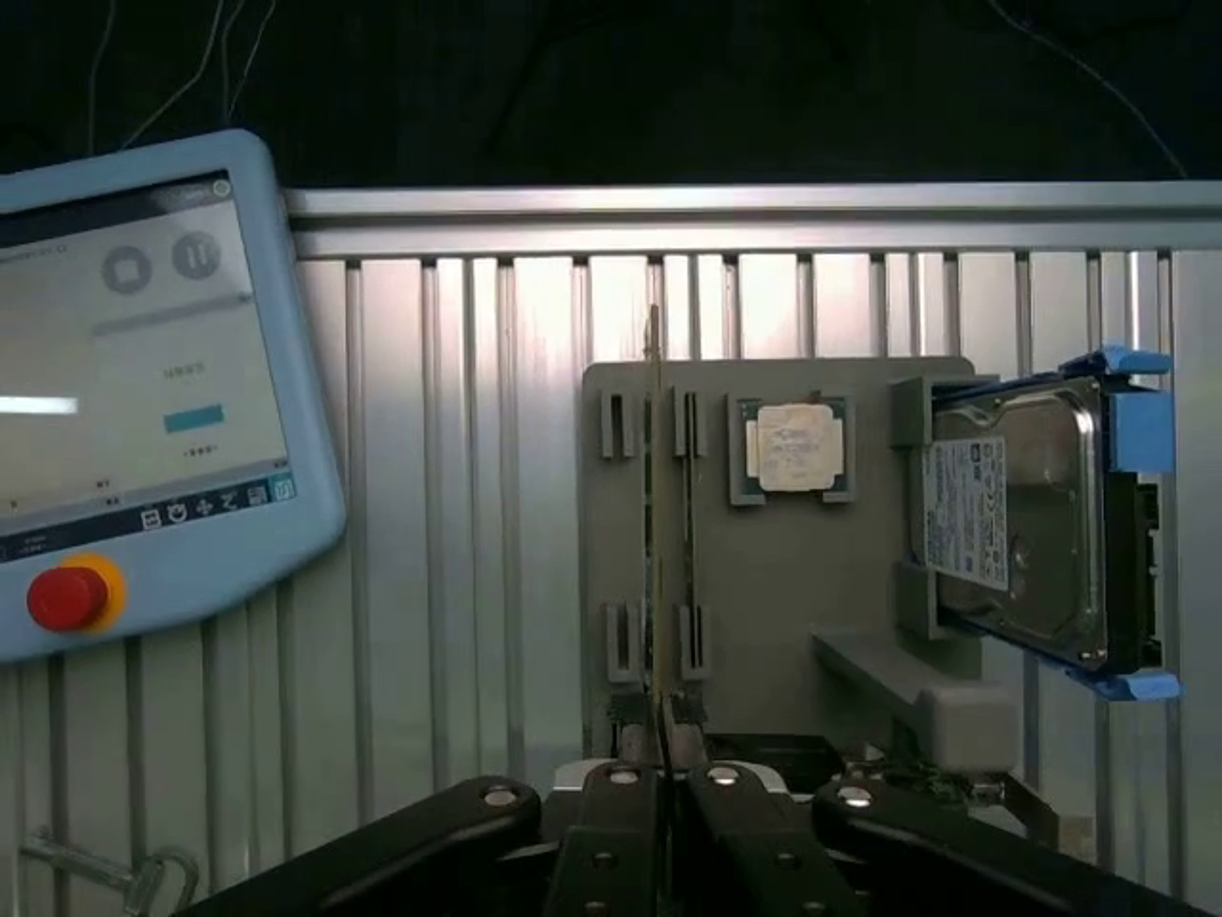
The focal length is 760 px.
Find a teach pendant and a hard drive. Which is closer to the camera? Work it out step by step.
Teach pendant: pixel (134, 381), depth ≈ 36.0 cm
Hard drive: pixel (1032, 514), depth ≈ 28.0 cm
Compare the depths: 28.0 < 36.0
Closer to the camera: hard drive
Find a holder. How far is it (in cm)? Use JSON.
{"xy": [766, 614], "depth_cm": 39.0}
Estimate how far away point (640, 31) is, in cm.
119.8
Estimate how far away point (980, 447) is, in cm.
31.5
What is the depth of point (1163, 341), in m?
0.409
